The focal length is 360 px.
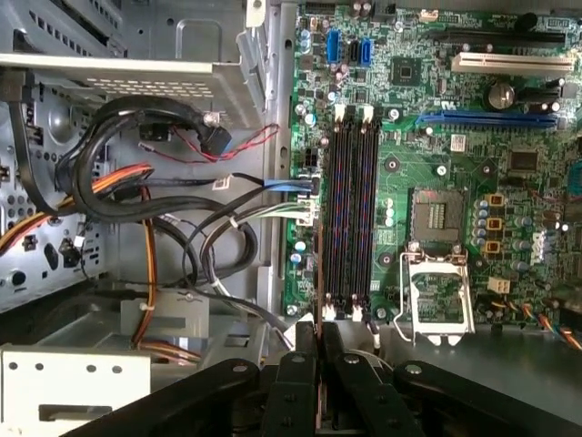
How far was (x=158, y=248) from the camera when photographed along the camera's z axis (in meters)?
0.292

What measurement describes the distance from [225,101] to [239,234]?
121 mm

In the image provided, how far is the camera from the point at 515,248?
28.7 cm

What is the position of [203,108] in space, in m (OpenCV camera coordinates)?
(-0.053, -0.068, 0.215)

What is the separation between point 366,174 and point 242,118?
0.331 ft

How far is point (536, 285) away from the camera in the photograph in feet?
0.938

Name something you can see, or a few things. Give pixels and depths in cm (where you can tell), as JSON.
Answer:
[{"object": "motherboard", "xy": [436, 182], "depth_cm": 28.3}, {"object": "loose cables", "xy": [189, 253]}]

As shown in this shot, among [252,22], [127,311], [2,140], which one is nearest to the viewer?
[252,22]

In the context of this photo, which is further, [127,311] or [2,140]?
[127,311]

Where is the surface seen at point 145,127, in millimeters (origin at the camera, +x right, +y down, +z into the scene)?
(-101, -65, 247)

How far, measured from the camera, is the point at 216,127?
234 millimetres

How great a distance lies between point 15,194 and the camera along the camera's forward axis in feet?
0.647

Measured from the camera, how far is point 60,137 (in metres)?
0.228

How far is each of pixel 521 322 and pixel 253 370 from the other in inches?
10.83

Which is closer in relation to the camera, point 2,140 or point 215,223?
point 2,140

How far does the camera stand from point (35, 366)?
138 mm

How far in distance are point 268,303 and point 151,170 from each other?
13.7 centimetres

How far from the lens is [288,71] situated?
0.283 m
